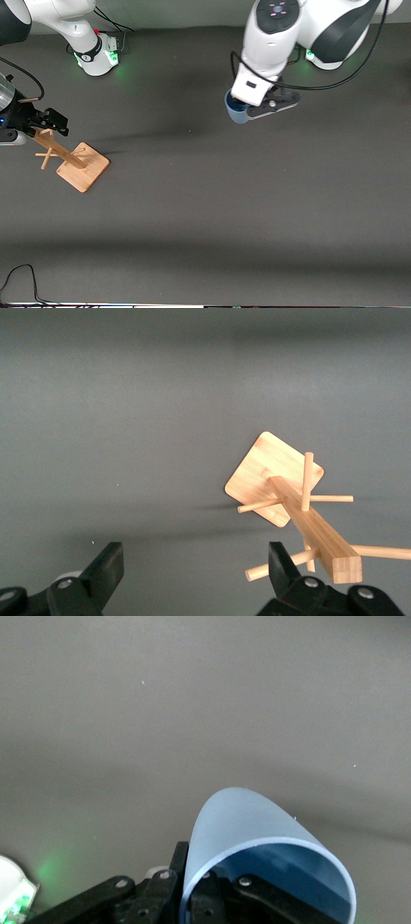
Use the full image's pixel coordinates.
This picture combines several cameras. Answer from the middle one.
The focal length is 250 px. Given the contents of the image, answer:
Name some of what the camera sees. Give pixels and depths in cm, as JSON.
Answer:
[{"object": "wooden peg stand", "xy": [272, 478], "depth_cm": 52.1}]

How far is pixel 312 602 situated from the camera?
92mm

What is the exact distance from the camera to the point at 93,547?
0.598 meters

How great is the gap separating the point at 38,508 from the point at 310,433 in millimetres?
650

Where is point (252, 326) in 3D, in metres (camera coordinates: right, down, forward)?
(0.093, -0.280, 0.506)

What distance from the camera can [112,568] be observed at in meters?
0.136

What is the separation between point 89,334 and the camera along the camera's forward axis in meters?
0.528

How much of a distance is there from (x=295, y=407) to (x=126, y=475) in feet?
1.312

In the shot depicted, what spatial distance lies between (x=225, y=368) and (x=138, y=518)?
1.280 ft

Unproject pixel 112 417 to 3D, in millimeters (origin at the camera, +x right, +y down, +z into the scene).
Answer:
(-210, -101, 550)

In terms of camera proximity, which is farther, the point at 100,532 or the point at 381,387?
the point at 100,532

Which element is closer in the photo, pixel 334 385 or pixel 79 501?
pixel 334 385

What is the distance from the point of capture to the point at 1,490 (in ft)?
1.939

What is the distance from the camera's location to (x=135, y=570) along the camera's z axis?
60.0 centimetres

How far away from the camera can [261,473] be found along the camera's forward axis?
536mm

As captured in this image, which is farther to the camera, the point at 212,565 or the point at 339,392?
the point at 212,565

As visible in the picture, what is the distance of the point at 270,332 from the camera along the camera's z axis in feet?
1.657

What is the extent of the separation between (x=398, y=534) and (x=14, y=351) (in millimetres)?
940
